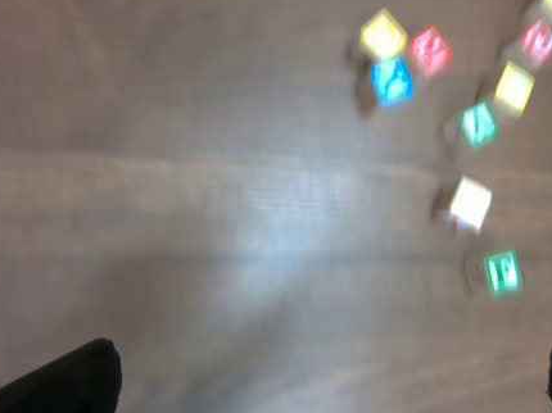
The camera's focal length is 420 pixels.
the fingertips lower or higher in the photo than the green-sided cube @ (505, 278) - lower
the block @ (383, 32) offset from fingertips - right by 0.04 m / up by 0.06 m / forward by 0.29 m
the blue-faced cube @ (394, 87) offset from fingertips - right by 0.05 m / up by 0.02 m / forward by 0.27 m
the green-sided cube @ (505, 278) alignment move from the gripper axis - right by 0.14 m / down by 0.12 m
